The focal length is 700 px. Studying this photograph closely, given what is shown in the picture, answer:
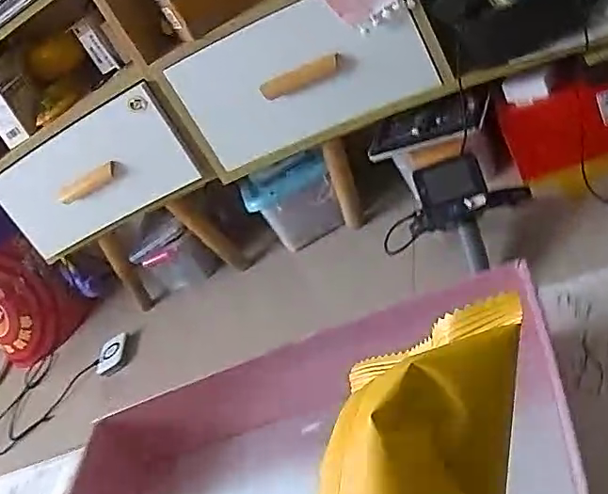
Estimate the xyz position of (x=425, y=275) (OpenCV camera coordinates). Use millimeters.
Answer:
(171, 39, 981)

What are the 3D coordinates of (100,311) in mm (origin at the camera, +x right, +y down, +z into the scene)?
(-426, 121, 1420)

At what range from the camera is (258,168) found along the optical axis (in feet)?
3.587

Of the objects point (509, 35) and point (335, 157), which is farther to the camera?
point (335, 157)

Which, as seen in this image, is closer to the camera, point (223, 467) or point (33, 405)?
point (223, 467)

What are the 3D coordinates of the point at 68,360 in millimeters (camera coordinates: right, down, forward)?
(-477, 209, 1345)

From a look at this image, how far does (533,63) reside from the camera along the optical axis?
0.928 m

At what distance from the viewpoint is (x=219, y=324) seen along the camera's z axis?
1153 millimetres

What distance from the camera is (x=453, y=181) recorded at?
88.3cm

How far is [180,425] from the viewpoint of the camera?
36.8 cm

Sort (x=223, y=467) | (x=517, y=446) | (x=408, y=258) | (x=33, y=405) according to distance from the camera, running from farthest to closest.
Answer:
(x=33, y=405), (x=408, y=258), (x=223, y=467), (x=517, y=446)

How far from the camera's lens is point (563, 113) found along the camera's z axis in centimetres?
96.6

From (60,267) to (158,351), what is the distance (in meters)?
0.379

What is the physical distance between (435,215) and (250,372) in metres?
0.580

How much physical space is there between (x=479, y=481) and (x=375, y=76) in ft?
2.988

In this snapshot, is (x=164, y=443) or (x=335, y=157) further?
(x=335, y=157)

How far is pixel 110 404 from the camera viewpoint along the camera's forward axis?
1.135 metres

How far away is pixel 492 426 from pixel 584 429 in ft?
0.545

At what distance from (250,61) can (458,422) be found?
923mm

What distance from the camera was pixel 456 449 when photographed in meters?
0.123

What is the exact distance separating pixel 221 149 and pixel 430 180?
1.149 feet

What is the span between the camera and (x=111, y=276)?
52.20 inches

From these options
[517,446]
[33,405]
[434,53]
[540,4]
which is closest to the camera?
[517,446]
